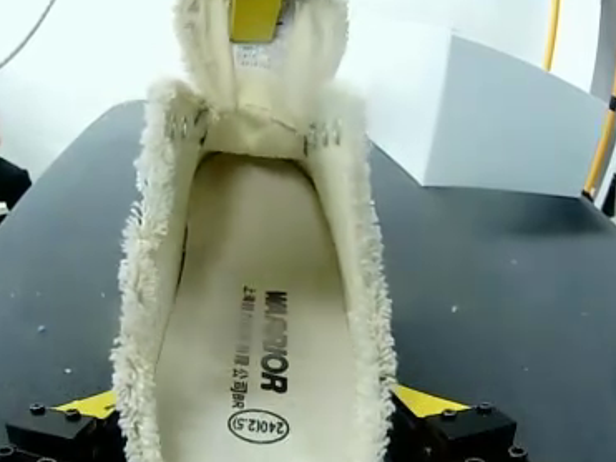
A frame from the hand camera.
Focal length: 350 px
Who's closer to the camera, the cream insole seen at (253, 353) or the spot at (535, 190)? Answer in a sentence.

I'd say the cream insole seen at (253, 353).

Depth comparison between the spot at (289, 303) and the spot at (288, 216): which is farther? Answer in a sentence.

The spot at (288, 216) is further.

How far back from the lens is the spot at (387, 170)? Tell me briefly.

About 13 inches from the camera.

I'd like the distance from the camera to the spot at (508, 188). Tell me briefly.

Roughly 13 inches from the viewpoint.

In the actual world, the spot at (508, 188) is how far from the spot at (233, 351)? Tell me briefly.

Around 14 inches.

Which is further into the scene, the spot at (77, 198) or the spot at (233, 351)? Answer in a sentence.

It would be the spot at (77, 198).

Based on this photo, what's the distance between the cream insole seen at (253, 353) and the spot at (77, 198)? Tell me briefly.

Straight line: 9 inches.

